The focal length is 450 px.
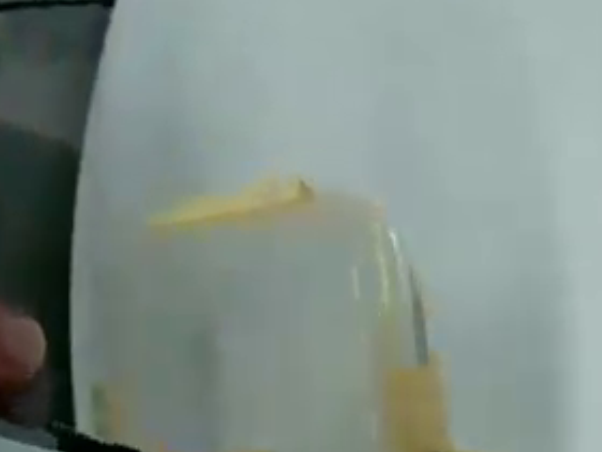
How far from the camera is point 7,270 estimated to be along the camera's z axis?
25.0 cm

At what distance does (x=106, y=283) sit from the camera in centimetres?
25.3

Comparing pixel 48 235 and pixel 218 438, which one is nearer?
pixel 218 438

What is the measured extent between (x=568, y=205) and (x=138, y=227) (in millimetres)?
225

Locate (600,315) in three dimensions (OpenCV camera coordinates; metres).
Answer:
(0.126, 0.038, 0.160)

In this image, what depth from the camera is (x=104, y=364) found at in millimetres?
242

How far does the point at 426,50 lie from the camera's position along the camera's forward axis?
21.5 cm

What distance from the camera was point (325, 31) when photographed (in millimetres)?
239

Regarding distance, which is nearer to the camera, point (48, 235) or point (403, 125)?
point (403, 125)

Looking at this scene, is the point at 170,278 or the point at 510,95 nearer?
the point at 510,95

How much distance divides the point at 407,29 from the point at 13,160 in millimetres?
262

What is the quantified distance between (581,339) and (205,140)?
8.45 inches

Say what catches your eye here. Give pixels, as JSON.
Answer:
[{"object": "side latch", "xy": [413, 425]}, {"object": "container", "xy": [259, 382]}]

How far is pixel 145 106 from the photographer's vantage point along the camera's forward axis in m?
0.273

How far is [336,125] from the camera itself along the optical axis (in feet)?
0.731

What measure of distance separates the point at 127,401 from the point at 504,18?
0.960 ft

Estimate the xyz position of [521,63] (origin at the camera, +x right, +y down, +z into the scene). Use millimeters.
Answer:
(107, -82, 197)

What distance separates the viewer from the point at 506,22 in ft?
0.669
